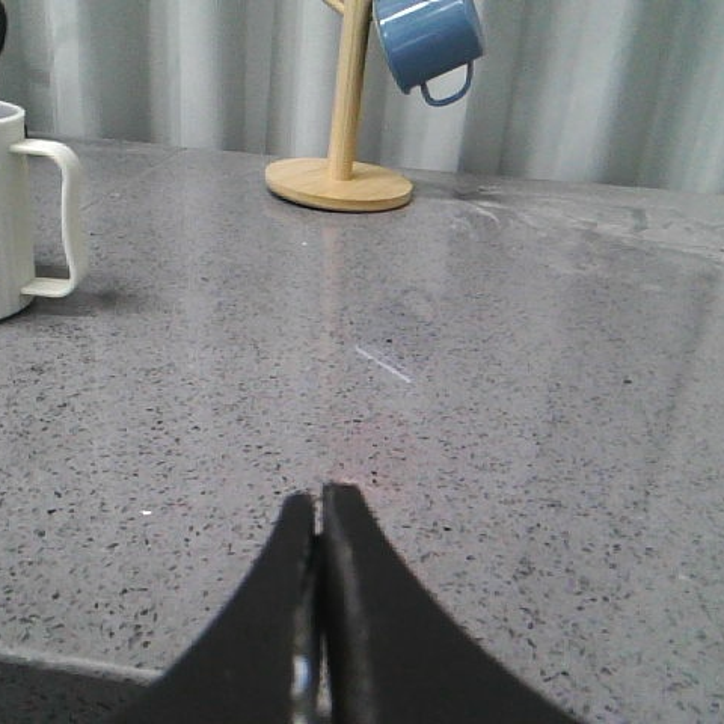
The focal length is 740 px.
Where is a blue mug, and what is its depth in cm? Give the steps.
Position in the image: (429, 36)
Edges: (385, 53), (481, 53)
Size in pixels = 481 - 385 = 96 px
Actual size ≈ 7.2 cm
Depth = focal length · actual size / size in pixels = 740 · 7.2 / 96 = 55.5 cm
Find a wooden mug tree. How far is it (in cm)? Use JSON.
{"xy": [335, 181], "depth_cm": 61.5}
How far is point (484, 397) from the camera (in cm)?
33.0
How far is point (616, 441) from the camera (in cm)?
30.4
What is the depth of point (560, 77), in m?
0.716
